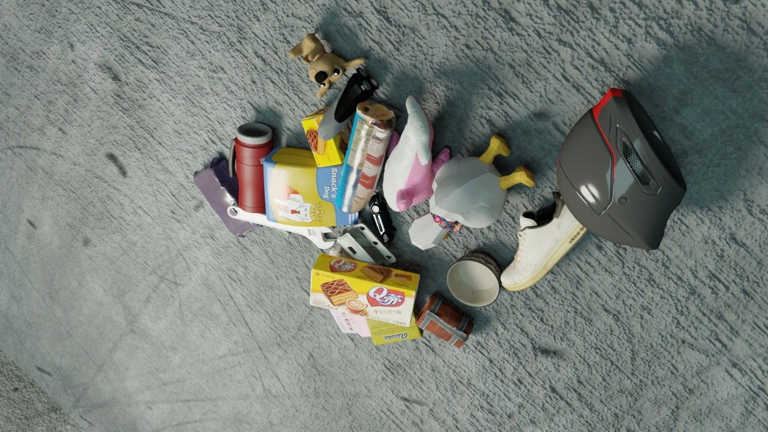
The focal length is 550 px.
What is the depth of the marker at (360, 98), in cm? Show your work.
Opposite edges: (336, 106), (401, 111)
True span across the view ~ 13.0 cm
Span in pixels = sqrt((401 - 336)**2 + (111 - 106)**2) = 65 px
Depth = focal length * true span / span in pixels = 550 * 13.0 / 65 = 110.0 cm
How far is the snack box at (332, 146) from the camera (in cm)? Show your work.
Opposite edges: (326, 106), (326, 166)
True span across the view ~ 12.4 cm
Span in pixels = 166 - 106 = 60 px
Depth = focal length * true span / span in pixels = 550 * 12.4 / 60 = 113.7 cm
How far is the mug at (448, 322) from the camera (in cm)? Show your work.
Opposite edges: (422, 308), (467, 338)
True span across the view ~ 12.2 cm
Span in pixels = sqrt((467 - 422)**2 + (338 - 308)**2) = 54 px
Depth = focal length * true span / span in pixels = 550 * 12.2 / 54 = 124.3 cm
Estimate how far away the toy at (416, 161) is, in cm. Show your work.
Opposite edges: (427, 114), (390, 208)
True span across the view ~ 19.6 cm
Span in pixels = sqrt((427 - 390)**2 + (208 - 114)**2) = 101 px
Depth = focal length * true span / span in pixels = 550 * 19.6 / 101 = 106.7 cm
